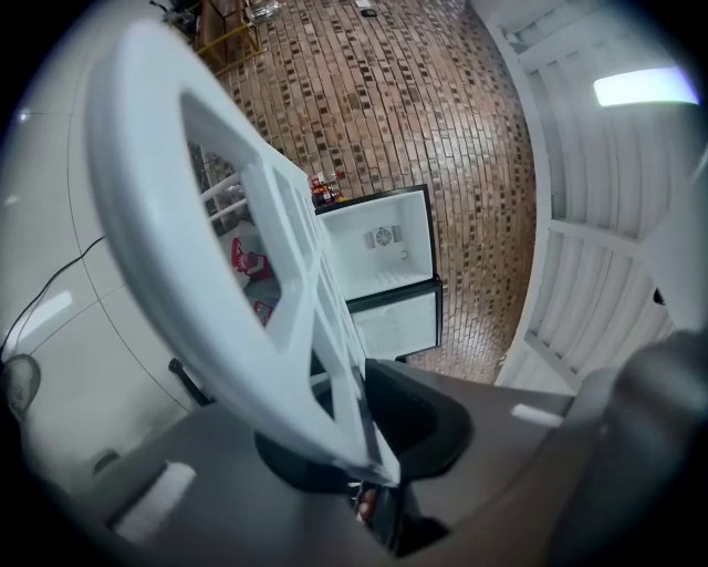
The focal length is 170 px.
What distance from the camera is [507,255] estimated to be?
1.062m

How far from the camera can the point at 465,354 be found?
150.1 centimetres

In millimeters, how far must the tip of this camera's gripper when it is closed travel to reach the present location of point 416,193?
625

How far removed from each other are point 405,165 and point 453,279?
0.824 meters

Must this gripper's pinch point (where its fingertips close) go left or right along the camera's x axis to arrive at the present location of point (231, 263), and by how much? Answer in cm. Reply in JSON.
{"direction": "left", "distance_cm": 47.0}

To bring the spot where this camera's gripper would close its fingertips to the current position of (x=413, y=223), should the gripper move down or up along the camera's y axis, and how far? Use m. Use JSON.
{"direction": "up", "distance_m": 0.322}

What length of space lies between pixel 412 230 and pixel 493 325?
1.419m

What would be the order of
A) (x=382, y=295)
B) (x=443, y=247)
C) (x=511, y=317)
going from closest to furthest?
(x=382, y=295) → (x=443, y=247) → (x=511, y=317)

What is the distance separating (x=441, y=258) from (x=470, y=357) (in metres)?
1.277

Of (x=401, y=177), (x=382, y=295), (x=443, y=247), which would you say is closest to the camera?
(x=382, y=295)

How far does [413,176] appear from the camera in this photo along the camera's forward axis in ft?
2.731

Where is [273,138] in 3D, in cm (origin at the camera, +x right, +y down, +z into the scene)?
(-45.6, -79.2, 69.9)

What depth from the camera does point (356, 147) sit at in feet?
2.481

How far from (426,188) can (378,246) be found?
1.176ft

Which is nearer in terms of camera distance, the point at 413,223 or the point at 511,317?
the point at 413,223

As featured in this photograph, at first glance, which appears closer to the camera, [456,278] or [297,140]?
[297,140]

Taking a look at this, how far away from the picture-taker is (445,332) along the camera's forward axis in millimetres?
1330

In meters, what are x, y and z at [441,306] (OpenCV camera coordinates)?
(0.384, 0.107, 0.703)

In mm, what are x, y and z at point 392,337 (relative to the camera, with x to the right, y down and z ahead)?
(168, 259, 762)

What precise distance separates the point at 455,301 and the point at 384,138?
1.212 m

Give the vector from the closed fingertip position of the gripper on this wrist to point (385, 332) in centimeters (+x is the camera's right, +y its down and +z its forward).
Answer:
(12.5, 17.9, 63.8)

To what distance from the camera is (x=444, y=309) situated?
1.222m

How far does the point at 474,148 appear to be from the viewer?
29.62 inches

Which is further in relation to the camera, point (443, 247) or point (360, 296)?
point (443, 247)

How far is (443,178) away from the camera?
83.8cm

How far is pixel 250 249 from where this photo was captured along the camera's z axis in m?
0.571

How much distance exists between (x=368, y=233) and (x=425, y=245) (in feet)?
0.912
